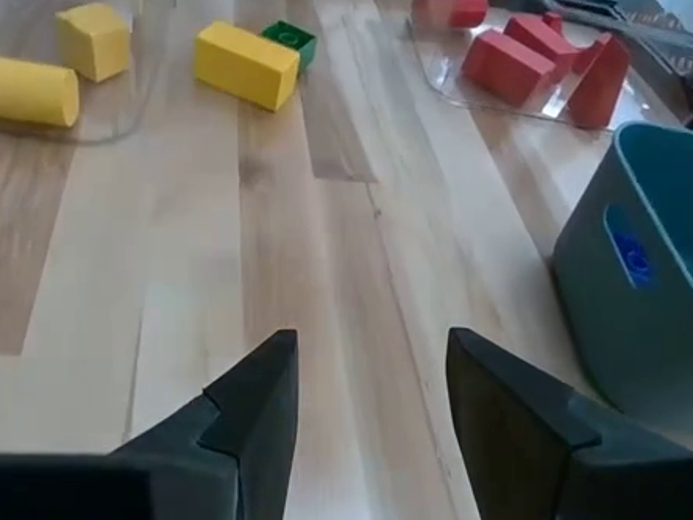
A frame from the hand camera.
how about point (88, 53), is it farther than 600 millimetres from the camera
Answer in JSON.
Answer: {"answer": false}
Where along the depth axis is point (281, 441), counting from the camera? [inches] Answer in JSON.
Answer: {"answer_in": 3.5}
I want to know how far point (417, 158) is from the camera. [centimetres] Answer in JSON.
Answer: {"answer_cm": 33.7}
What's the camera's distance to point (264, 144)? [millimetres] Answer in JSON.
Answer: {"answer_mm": 307}
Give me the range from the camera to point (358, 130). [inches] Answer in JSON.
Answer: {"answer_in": 13.4}
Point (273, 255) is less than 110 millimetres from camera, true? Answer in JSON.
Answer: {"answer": false}
